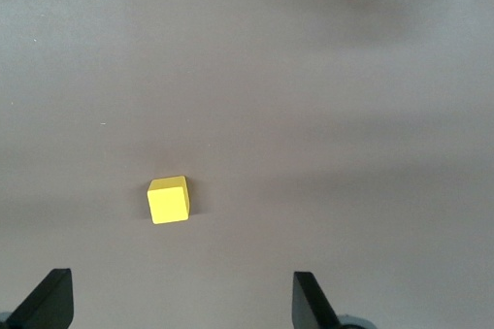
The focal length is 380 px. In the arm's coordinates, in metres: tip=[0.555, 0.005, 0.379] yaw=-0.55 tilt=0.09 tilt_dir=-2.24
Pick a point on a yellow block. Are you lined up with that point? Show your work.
Yellow block: pixel (168, 196)
Where the gripper would land: (203, 130)
Gap right in the picture: about -0.048 m
Gap up in the picture: about -0.077 m
Picture right, in the arm's axes = (cos(yaw), sin(yaw)) = (cos(-0.55), sin(-0.55)) = (0.853, -0.523)
Picture up, in the arm's axes = (-sin(yaw), cos(yaw)) = (0.523, 0.853)
Move = gap right * picture right + gap up * picture up = -0.048 * (0.853, -0.523) + (-0.077) * (0.523, 0.853) = (-0.081, -0.041) m
New position = tip + move = (0.555, 0.005) + (-0.081, -0.041) = (0.474, -0.036) m
Length of the move = sqrt((-0.081)^2 + (-0.041)^2) = 0.091 m
Lined up (within 0.02 m)? 0.091 >= 0.02, so no
